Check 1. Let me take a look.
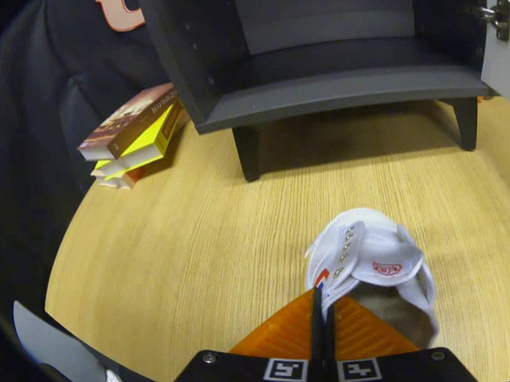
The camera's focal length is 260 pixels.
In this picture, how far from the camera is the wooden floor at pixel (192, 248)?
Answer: It's roughly 33.1cm from the lens.
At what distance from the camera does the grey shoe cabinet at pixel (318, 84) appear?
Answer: Around 28.0cm.
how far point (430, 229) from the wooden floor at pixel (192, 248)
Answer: ~29.3cm
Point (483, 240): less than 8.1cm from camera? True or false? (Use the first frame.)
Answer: false
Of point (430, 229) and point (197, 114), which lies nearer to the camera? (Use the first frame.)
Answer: Point (430, 229) sits closer.
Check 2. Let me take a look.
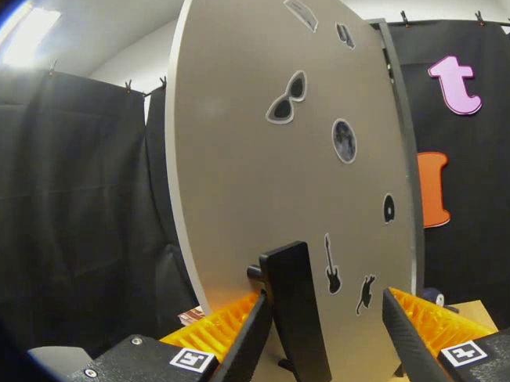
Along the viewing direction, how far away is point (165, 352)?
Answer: The depth is 7.7cm.
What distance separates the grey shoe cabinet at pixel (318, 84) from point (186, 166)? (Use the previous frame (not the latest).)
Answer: I get 29.3cm.
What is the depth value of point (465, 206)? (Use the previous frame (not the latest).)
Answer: Close to 22.3cm.
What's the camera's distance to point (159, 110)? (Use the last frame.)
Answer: It's about 134.1cm away.
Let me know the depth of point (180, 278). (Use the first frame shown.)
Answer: Its depth is about 30.5cm.
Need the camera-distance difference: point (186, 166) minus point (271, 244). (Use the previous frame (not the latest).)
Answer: About 17.6cm.
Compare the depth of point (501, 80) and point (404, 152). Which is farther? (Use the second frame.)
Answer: That would be point (501, 80).
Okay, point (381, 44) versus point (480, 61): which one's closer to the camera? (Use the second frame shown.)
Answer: Point (381, 44), it seems.
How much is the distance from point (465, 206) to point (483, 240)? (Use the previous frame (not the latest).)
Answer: About 5.5cm, straight-line.
